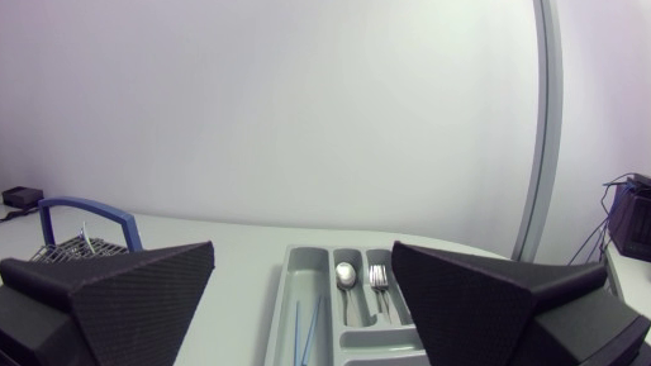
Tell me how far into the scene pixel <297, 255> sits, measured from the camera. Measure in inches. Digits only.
22.3
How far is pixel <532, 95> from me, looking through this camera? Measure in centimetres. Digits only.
73.9
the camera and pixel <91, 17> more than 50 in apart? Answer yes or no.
No.
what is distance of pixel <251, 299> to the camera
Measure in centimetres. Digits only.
47.4
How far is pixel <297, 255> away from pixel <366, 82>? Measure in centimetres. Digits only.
47.3
